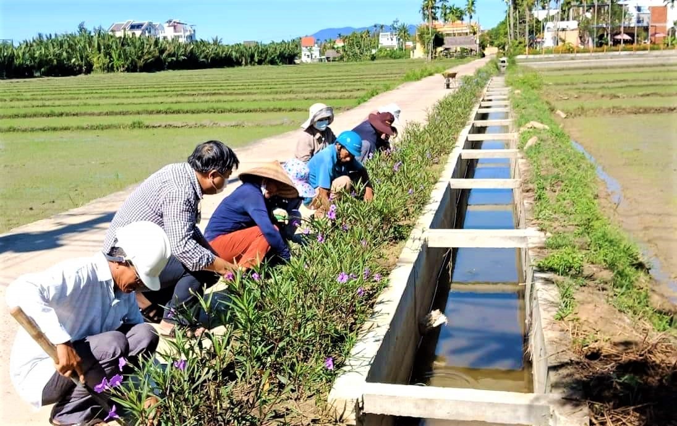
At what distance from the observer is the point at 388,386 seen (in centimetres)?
299

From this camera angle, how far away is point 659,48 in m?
54.9

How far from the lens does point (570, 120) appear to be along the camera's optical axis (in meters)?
16.6

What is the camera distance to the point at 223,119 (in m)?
18.1

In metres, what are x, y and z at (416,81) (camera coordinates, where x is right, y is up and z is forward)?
(3.64, 6.15, 30.39)

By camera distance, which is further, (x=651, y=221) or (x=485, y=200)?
(x=485, y=200)

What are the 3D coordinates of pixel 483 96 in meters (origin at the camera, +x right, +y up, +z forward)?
(4.37, 3.51, 19.64)

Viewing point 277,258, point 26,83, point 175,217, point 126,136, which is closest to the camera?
point 175,217

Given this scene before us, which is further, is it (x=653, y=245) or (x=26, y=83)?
(x=26, y=83)

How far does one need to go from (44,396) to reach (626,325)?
2975mm

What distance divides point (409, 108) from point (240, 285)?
1509cm

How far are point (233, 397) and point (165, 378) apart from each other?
421mm

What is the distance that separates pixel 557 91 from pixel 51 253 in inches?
800

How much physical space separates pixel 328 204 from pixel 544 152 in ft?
15.2

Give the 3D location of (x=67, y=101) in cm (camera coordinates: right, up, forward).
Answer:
(-994, 407, 2383)

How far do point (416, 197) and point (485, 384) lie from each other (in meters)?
2.09

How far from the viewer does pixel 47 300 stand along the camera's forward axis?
2393 mm

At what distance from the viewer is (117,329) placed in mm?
2889

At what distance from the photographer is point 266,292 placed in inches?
120

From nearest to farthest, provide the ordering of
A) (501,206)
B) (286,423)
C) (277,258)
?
(286,423)
(277,258)
(501,206)

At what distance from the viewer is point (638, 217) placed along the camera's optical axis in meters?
7.46

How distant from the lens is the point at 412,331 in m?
4.48

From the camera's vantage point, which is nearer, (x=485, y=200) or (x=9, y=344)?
(x=9, y=344)
